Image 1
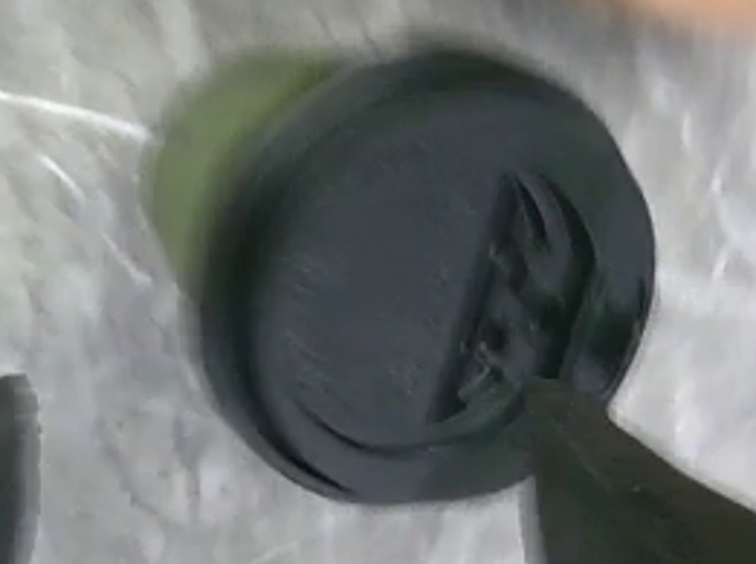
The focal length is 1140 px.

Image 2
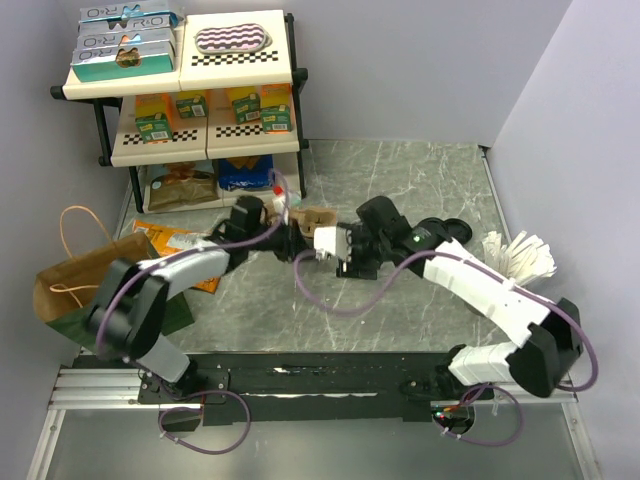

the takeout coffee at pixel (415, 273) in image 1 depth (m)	0.20
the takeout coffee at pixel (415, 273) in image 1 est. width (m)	0.09
